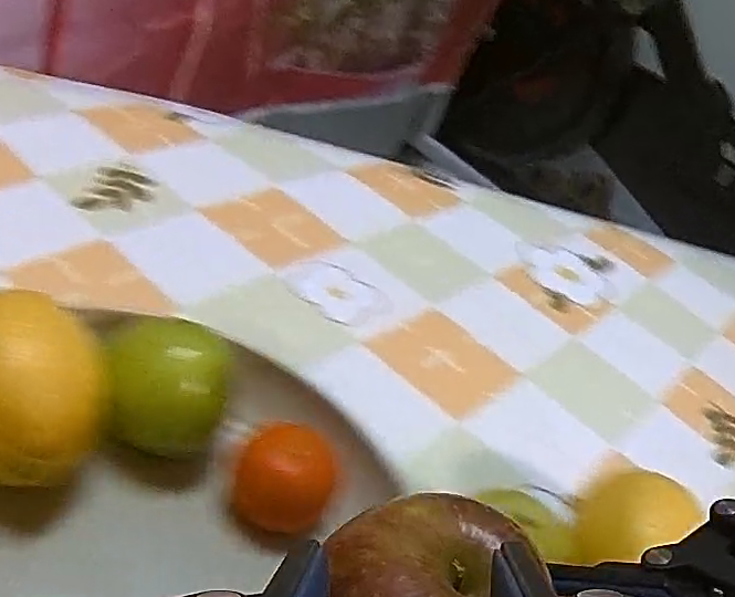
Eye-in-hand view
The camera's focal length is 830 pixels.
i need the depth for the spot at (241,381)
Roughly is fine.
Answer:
29 centimeters
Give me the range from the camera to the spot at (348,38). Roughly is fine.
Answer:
115 centimeters
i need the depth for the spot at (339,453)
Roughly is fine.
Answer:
28 centimeters
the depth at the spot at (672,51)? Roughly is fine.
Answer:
126 centimeters
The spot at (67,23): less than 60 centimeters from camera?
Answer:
no
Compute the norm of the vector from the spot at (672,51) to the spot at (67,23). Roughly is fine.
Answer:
94 centimeters
